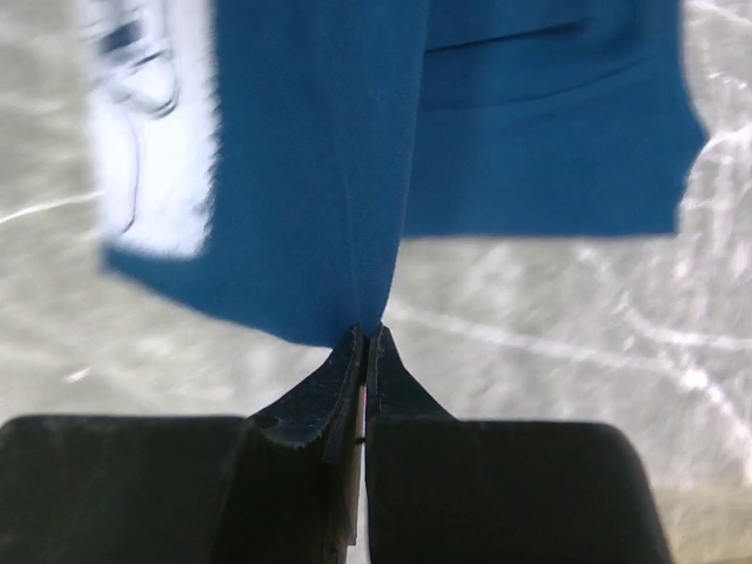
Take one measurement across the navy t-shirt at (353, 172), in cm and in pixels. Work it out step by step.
Real span: about 29.4 cm
Edge pixels: (94, 172), (686, 172)
Span in the image = 686 - 94 = 592 px
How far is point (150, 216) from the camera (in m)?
0.214
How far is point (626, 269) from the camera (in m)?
0.255
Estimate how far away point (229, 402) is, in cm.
26.3
